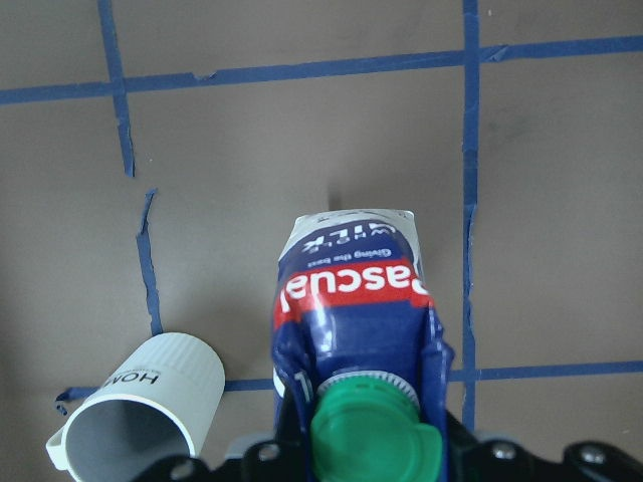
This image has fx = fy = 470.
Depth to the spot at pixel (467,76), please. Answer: 312 millimetres.
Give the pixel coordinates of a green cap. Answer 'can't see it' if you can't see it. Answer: (368,431)
